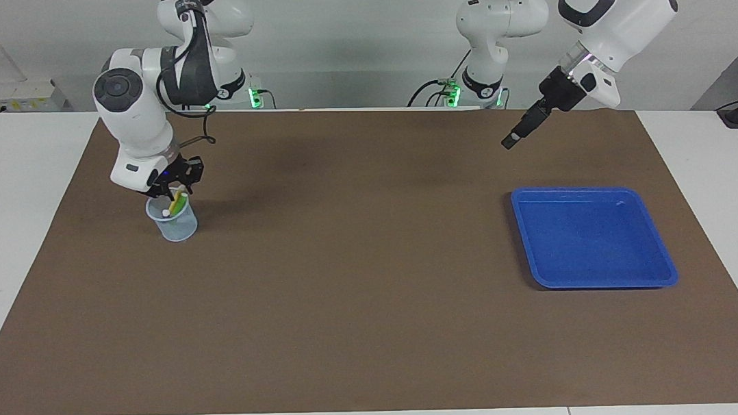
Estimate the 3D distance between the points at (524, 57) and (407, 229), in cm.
125.5
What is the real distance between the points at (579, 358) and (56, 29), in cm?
208.2
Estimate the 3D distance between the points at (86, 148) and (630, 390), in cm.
140.0
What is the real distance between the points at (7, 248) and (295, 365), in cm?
72.7
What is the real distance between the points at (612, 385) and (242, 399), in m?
0.714
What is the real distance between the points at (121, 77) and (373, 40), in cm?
130.7
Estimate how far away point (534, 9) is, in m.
1.109
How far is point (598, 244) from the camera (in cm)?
99.9
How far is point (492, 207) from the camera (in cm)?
105.5
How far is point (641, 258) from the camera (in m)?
0.979
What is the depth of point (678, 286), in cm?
93.5
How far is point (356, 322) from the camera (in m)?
0.883
